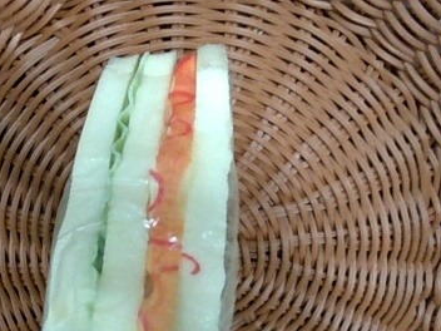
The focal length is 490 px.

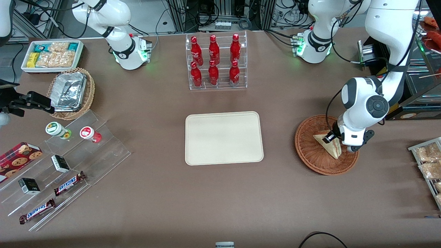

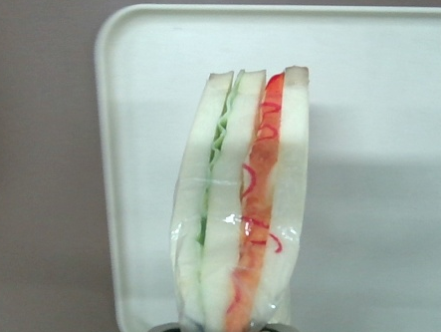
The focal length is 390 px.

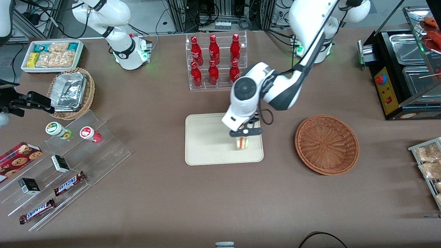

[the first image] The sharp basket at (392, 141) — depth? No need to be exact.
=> 21 cm
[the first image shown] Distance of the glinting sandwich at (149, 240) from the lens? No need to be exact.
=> 13 cm
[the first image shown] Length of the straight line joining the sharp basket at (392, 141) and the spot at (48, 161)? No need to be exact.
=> 15 cm
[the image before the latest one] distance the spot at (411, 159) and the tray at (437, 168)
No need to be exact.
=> 2 cm
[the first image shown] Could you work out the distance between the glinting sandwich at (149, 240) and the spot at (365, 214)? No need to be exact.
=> 11 cm
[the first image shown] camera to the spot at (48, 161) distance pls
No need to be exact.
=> 20 cm
